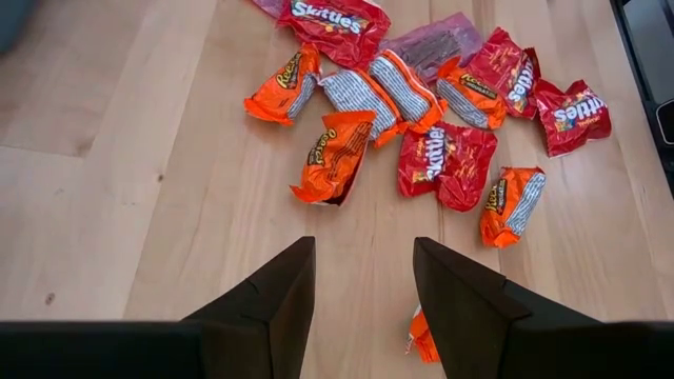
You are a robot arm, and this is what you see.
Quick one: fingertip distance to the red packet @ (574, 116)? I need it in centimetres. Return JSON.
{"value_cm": 27.5}

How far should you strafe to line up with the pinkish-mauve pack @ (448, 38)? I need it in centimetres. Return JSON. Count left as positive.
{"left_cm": -8.8}

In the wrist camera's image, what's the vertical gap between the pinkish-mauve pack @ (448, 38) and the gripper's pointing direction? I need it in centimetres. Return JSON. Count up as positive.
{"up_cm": 8.3}

